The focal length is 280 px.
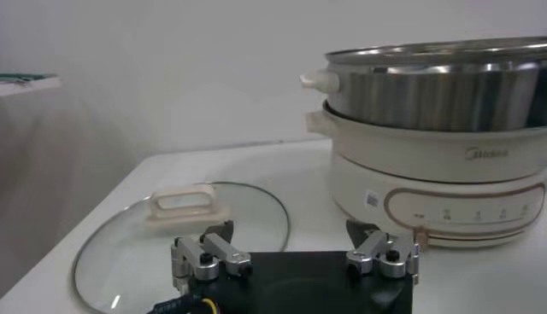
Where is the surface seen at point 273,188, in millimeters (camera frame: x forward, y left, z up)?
(507, -1, -49)

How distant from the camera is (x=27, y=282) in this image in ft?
1.107

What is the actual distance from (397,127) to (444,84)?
2.22 inches

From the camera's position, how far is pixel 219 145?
2.397ft

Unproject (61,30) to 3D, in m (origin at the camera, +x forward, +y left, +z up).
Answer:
(0.613, 0.465, 0.288)

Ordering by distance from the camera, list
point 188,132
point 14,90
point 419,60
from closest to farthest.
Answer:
point 419,60 < point 14,90 < point 188,132

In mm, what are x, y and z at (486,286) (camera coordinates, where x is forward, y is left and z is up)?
(283, -216, -126)

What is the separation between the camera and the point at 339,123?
0.353 metres

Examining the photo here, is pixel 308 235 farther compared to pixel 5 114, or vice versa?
pixel 5 114

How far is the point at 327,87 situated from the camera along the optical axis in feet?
1.150

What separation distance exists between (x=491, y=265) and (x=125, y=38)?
76.2 centimetres

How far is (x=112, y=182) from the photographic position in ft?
2.477

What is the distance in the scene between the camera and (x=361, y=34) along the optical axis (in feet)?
2.105

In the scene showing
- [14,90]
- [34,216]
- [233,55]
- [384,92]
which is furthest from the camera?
[34,216]

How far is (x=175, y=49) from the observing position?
0.638 metres

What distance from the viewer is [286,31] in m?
0.634

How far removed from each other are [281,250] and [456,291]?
0.191m

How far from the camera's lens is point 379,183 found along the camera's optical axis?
0.330 m

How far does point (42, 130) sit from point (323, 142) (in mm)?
702

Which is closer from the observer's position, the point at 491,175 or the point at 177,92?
the point at 491,175

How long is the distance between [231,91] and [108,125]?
321 mm

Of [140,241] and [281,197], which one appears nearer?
[140,241]

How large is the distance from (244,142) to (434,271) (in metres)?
0.521
